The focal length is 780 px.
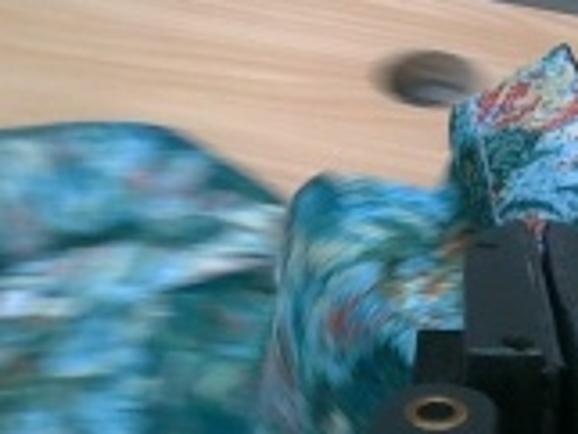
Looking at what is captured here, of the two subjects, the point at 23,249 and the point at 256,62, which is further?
the point at 256,62

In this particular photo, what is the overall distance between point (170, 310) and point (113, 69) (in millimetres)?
167

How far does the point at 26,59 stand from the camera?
1.332 feet

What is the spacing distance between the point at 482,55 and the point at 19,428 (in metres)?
0.256

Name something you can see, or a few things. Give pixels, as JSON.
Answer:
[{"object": "shirt", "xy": [525, 145]}]

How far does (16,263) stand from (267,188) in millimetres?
88

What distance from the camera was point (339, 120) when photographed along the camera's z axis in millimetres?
349

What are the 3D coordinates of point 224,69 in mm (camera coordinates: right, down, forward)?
(-28, -69, 385)

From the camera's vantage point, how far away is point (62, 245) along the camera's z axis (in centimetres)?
29.1

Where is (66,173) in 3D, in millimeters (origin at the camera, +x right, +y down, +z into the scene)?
(-75, -15, 299)

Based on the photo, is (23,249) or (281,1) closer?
(23,249)

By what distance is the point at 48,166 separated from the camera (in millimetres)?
300

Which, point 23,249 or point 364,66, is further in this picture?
point 364,66

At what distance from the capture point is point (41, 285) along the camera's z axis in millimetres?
283

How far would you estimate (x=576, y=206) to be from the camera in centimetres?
13.1

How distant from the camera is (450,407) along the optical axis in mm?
69

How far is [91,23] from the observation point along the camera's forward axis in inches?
16.79

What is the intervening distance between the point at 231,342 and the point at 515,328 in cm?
17.9
